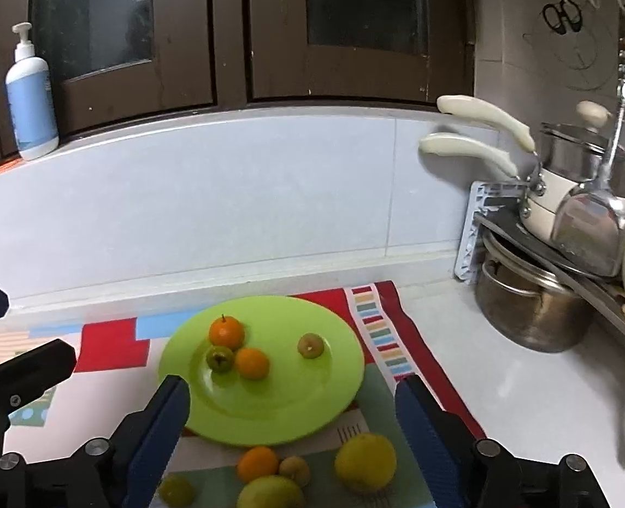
the small brownish fruit at pixel [311, 345] observed depth (m) = 0.352
d(point [41, 258], the small brownish fruit at pixel [311, 345]) (m) = 0.380
the yellow fruit at pixel [365, 462] depth (from camera) (m) = 0.212
nearer item, point [237, 464] vs the small green fruit at pixel [219, 359] = point [237, 464]
farther of the green apple at pixel [270, 504] and the green plate at pixel [331, 381] = green plate
straight-line distance the yellow fruit at pixel [365, 462] to the small green fruit at pixel [219, 359] (m) = 0.187
farther from lens, point [370, 402] or point [448, 493] = point [370, 402]
